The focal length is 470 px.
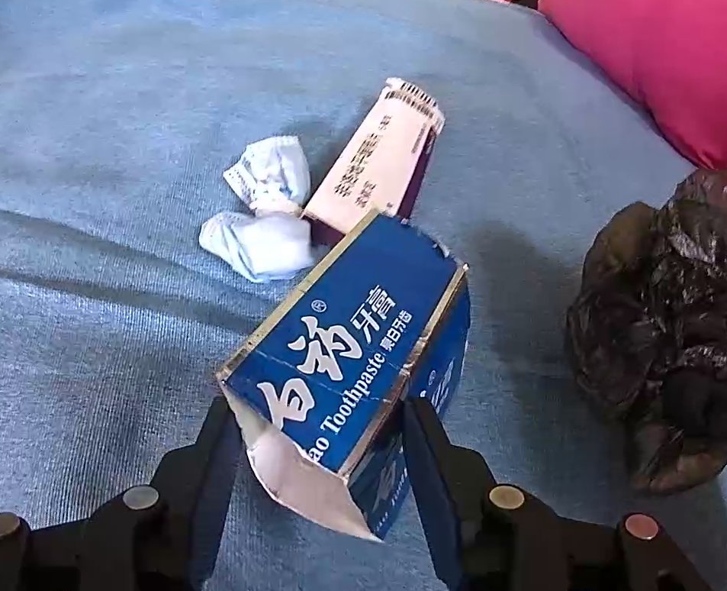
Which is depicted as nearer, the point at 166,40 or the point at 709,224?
the point at 709,224

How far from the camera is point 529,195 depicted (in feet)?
0.872

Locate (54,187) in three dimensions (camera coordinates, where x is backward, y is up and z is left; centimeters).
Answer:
(-19.9, 5.6, 15.9)

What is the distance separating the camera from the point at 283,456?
4.27 inches

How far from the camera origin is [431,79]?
324mm

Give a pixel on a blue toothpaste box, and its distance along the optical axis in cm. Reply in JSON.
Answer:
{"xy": [357, 347], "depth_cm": 12.5}

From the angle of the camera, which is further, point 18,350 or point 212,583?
point 18,350

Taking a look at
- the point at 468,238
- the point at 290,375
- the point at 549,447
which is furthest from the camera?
the point at 468,238

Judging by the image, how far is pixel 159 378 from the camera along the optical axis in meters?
0.164

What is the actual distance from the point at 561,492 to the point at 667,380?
0.206 feet

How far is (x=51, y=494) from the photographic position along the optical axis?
126 millimetres

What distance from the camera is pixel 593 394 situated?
161mm

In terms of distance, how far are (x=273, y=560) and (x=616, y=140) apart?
0.388 meters

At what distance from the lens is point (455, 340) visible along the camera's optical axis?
0.504 feet

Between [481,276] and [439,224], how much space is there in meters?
0.035

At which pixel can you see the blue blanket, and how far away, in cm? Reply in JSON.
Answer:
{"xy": [52, 301], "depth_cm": 16.6}

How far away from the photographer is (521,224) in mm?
250

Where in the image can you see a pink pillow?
(693, 11)

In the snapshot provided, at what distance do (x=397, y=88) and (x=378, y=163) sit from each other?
0.223ft

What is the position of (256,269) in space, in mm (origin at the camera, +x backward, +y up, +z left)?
(-184, 10, 43)
